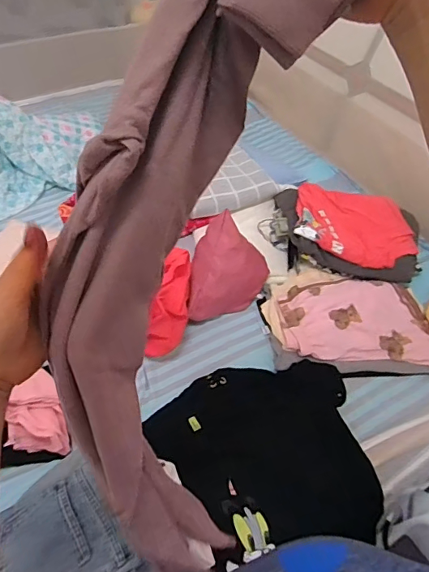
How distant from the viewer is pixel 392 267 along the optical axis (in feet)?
4.026

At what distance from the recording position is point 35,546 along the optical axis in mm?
749

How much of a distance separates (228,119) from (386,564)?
0.305m

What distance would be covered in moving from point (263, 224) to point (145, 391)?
1.945 ft

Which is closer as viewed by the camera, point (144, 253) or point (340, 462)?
point (144, 253)

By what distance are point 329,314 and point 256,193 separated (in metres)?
0.417

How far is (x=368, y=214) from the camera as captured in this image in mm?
1295

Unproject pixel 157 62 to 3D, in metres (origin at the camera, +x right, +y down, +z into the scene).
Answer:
(-0.035, -0.139, 0.258)

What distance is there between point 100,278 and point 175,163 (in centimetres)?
9.4

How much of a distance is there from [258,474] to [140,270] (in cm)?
77.4

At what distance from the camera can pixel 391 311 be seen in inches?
47.42

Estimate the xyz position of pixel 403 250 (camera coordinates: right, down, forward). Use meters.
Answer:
(0.491, -0.108, 1.235)

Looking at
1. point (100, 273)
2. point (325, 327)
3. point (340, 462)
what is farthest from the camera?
point (325, 327)

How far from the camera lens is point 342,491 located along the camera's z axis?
0.984 metres

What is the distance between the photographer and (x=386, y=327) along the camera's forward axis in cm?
116.9

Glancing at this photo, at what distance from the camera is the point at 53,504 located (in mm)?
784

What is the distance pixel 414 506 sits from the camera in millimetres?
1149

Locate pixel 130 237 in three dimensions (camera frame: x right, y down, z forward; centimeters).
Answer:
(-5.8, -3.5, 30.0)

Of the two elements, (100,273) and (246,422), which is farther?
(246,422)

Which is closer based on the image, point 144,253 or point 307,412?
point 144,253

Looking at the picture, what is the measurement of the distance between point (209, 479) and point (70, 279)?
29.21 inches

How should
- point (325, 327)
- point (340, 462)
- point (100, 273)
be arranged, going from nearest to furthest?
1. point (100, 273)
2. point (340, 462)
3. point (325, 327)

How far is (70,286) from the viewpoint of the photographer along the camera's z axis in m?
0.305
